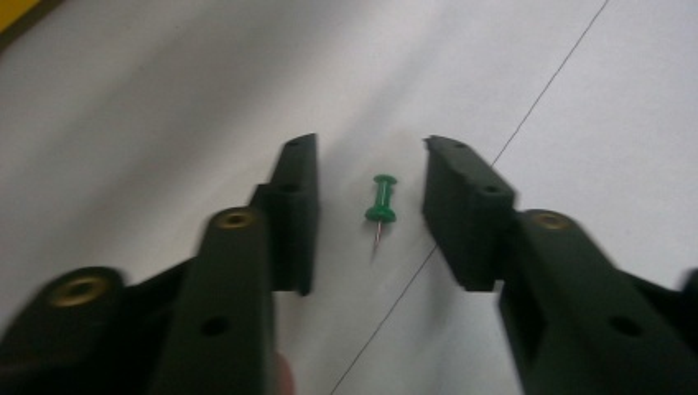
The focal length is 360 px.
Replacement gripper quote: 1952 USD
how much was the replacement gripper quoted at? 1952 USD
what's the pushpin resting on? It's lying on a pale, whitish surface.
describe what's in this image A green pushpin lies on a pale surface with a thin dark line across it, between the two black jaws of an open gripper.
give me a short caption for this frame Open gripper over a green pushpin
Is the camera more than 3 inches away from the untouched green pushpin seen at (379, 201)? yes
